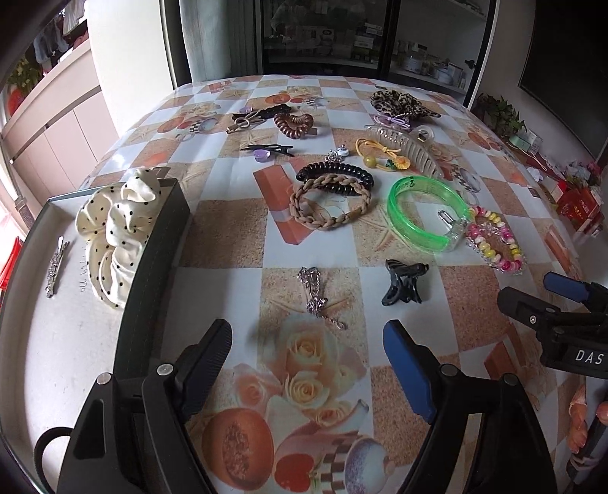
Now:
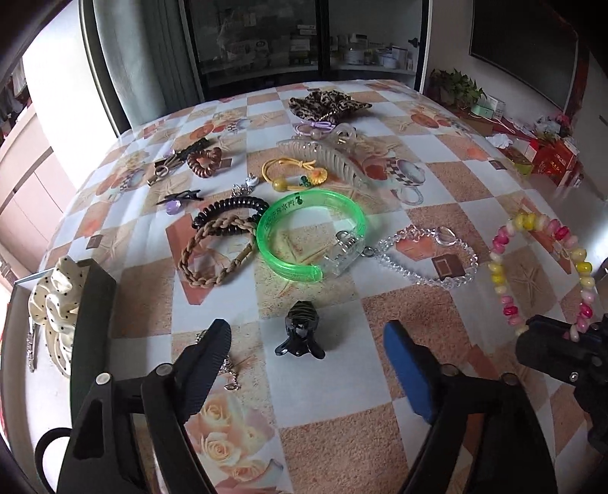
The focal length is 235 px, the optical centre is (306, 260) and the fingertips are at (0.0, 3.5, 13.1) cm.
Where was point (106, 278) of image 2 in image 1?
[184, 204]
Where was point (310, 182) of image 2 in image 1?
[396, 166]
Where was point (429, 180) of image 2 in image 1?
[483, 190]
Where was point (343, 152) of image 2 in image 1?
[425, 149]
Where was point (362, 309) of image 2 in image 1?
[439, 274]
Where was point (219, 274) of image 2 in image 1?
[327, 221]
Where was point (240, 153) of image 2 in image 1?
[324, 126]
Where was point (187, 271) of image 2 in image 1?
[299, 211]
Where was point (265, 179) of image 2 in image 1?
[357, 153]
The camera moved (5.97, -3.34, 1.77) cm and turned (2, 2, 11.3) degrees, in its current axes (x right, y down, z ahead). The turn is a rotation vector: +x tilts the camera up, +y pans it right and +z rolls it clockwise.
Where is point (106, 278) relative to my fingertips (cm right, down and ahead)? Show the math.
In image 1: (184, 204)
Lens distortion: too large to triangulate
Depth ~ 14.4 cm
Right of the camera ~ -16.9 cm
Down from the camera ~ 1.6 cm
Offset = (right, down, depth) - fingertips = (-16.9, 1.6, 14.4) - (0.0, 3.5, 13.1) = (-16.9, -1.9, 1.3) cm
Between the fingers? no
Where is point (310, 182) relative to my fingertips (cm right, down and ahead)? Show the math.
In image 1: (396, 166)
Lens distortion: too large to triangulate
Depth ~ 19.9 cm
Right of the camera ~ 0.3 cm
Down from the camera ~ -6.9 cm
Offset = (right, down, depth) - fingertips = (0.3, -6.9, 19.9) - (0.0, 3.5, 13.1) = (0.3, -10.4, 6.8) cm
Between the fingers? no
